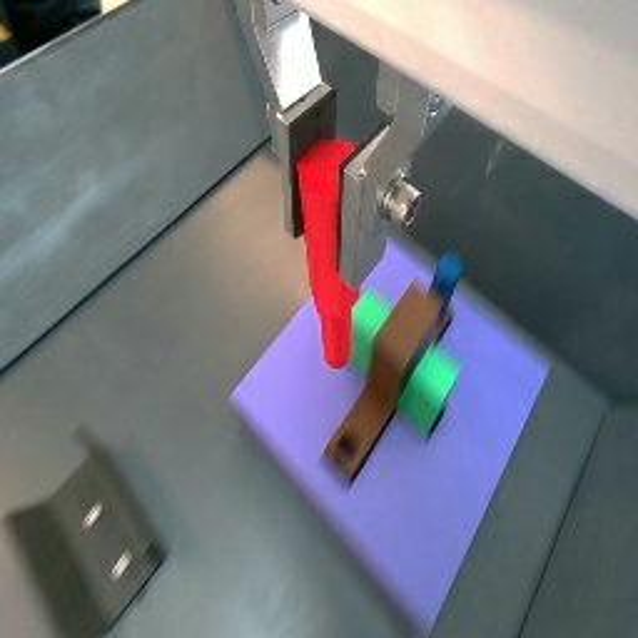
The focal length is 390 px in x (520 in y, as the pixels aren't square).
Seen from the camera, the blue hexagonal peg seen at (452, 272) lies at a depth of 36.3 centimetres.
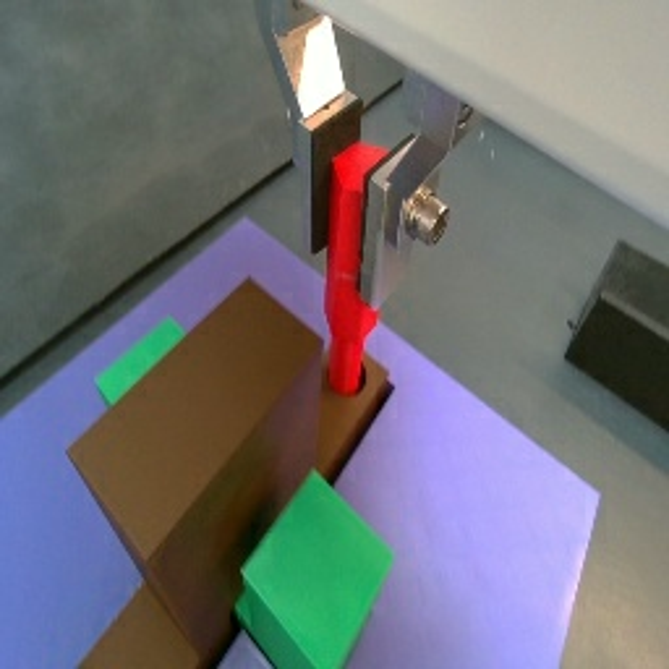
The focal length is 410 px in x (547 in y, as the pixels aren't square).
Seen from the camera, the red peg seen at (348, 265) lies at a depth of 14.4 centimetres.
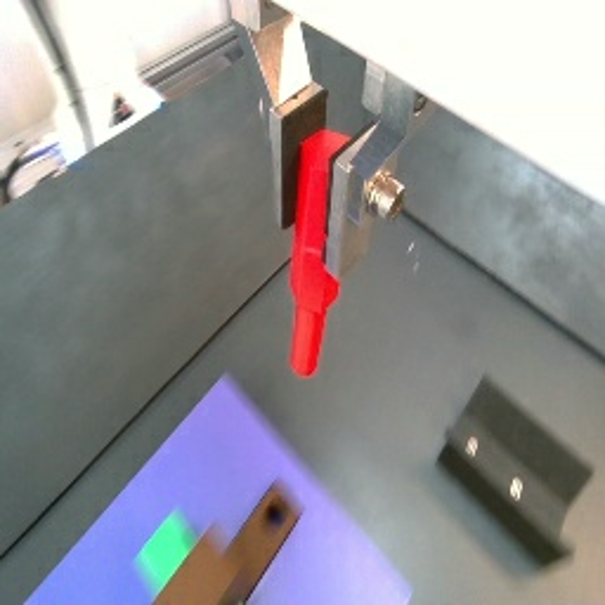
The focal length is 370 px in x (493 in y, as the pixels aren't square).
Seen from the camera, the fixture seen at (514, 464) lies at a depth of 39.7 centimetres.
